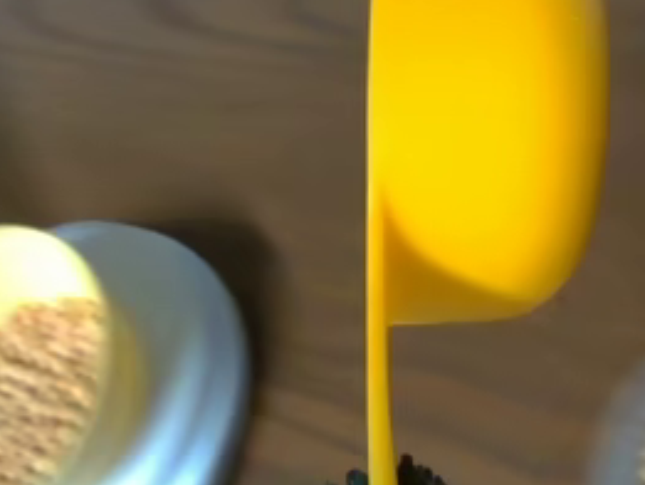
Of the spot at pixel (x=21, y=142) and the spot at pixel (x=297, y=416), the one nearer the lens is the spot at pixel (x=297, y=416).
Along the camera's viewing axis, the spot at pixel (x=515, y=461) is 29cm out.
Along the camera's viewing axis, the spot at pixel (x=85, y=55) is 49cm out.
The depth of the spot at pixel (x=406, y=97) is 11cm.
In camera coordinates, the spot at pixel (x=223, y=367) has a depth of 33cm.
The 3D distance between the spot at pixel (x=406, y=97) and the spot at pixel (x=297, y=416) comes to 25cm.
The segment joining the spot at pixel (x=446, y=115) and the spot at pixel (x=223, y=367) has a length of 24cm.
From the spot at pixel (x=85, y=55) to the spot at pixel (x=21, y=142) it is 6cm.
